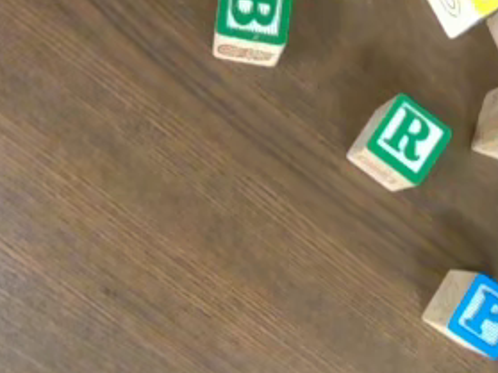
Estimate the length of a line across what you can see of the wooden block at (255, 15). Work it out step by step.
Physical size ≈ 3.0 cm
Opposite edges: (218, 9), (290, 21)
Size in the image = √((290 - 218)² + (21 - 9)²) = 73 px
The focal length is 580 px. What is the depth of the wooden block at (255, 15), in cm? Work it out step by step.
Distance = focal length · physical size / size in the image = 580 · 3.0 / 73 = 23.8 cm
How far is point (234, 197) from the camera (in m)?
0.28
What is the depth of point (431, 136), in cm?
25.6
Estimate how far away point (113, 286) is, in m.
0.27
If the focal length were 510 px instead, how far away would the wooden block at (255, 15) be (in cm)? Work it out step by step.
Distance = focal length · physical size / size in the image = 510 · 3.0 / 73 = 21.0 cm
